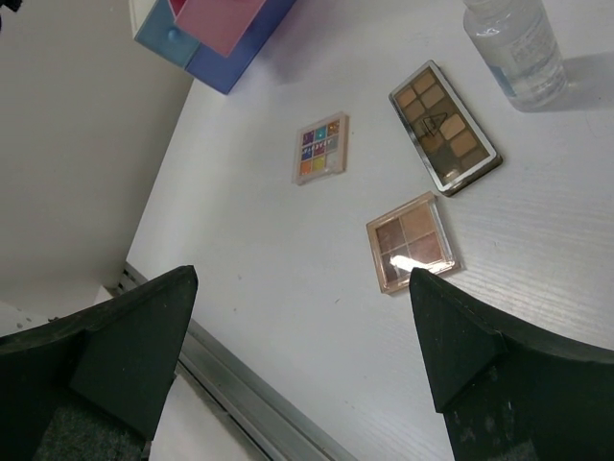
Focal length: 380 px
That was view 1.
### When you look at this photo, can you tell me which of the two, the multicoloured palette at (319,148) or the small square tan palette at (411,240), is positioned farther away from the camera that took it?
The multicoloured palette

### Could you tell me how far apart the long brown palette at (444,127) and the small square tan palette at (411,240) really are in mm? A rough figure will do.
103 mm

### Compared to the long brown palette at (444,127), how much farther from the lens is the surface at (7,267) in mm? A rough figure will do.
352 mm

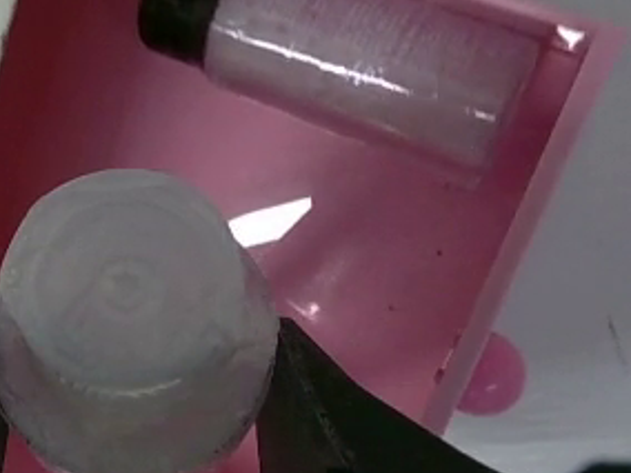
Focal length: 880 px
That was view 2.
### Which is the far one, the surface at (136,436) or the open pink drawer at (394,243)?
The open pink drawer at (394,243)

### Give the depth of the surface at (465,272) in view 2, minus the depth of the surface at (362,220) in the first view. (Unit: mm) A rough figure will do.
-56 mm

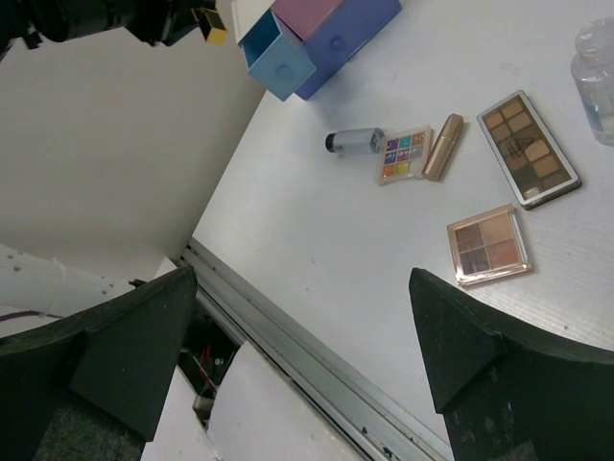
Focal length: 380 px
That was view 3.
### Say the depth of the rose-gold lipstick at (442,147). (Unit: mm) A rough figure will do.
430 mm

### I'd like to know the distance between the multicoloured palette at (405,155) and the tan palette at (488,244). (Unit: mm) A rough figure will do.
168 mm

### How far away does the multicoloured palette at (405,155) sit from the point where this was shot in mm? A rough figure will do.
479 mm

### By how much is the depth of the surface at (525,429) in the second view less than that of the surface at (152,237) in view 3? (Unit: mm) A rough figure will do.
518 mm

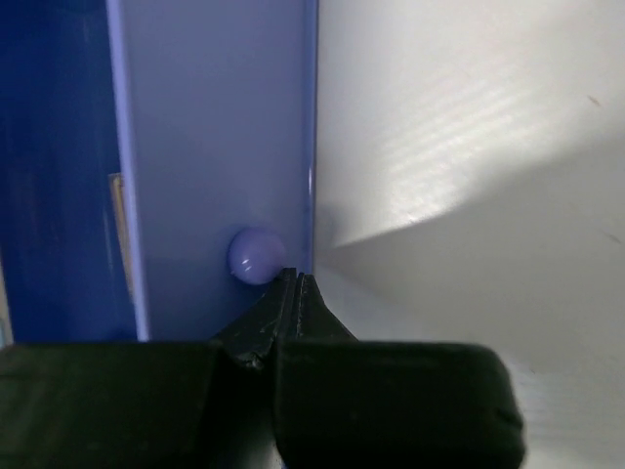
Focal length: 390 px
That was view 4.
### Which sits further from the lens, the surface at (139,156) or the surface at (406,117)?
The surface at (406,117)

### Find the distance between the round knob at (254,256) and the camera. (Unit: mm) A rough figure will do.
125 mm

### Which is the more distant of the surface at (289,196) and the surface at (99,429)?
The surface at (289,196)

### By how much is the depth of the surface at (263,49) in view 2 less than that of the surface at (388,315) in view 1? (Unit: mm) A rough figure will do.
125 mm

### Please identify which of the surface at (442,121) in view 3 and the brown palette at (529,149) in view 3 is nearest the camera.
The brown palette at (529,149) in view 3

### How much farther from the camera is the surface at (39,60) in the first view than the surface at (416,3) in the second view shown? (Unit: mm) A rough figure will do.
473 mm

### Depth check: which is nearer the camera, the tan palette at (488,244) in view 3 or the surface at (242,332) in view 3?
The tan palette at (488,244) in view 3

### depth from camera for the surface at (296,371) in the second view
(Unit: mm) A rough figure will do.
111 mm

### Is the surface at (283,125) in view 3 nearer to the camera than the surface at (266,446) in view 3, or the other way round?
The surface at (266,446) in view 3

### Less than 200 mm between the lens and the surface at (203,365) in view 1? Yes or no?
No

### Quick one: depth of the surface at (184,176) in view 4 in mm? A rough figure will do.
110 mm

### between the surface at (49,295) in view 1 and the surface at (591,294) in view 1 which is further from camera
The surface at (49,295) in view 1

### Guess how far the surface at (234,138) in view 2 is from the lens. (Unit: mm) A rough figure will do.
325 mm

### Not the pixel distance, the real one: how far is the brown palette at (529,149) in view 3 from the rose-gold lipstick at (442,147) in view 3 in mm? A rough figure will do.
91 mm

